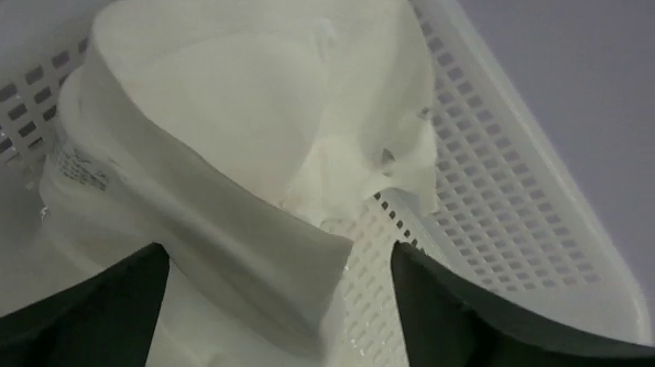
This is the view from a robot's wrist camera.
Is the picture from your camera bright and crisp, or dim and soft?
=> It is rather dim and soft, with little fine detail.
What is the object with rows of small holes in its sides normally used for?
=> It is a basket, normally used for holding or carrying things such as laundry.
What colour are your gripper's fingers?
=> Black or very dark
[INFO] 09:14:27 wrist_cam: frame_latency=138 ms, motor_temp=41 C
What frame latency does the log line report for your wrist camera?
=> The log line reports a frame latency of 138 ms.
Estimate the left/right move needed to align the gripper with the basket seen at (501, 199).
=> I'd say 5.3 in to the right.
